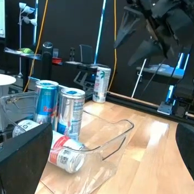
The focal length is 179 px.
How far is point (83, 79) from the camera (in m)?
3.139
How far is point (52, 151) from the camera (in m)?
0.320
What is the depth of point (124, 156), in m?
0.433
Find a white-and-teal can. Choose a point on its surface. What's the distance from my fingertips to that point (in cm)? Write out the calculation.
Where the fingertips would meet: at (109, 131), depth ≈ 11.0 cm
White-and-teal can: at (102, 82), depth ≈ 74.3 cm
Ahead = object depth - fingertip depth = 74.3 - 11.0 = 63.3 cm
Right of the fingertips ≈ 2.8 cm
Down from the fingertips ≈ -9.4 cm
Total distance = √(ahead² + right² + down²) = √(63.3² + 2.8² + (-9.4)²) = 64.1 cm
